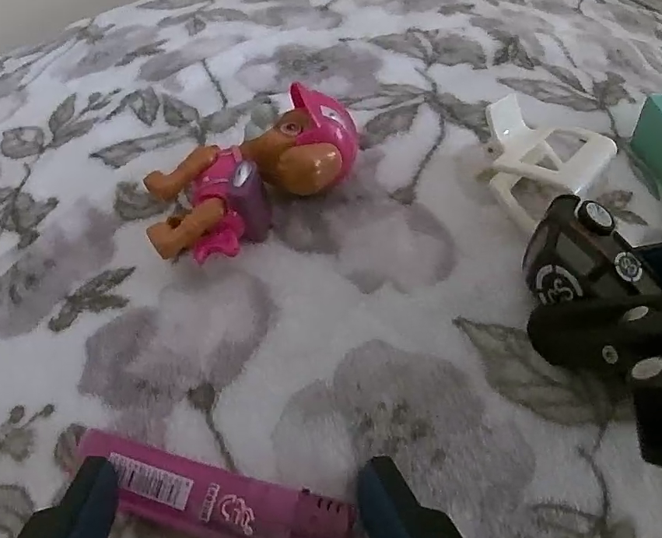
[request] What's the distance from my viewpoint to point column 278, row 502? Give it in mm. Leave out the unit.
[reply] 107
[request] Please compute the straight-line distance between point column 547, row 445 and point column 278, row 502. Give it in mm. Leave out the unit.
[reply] 79
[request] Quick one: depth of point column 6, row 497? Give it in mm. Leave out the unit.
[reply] 110
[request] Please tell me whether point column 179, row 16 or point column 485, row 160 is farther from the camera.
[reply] point column 179, row 16
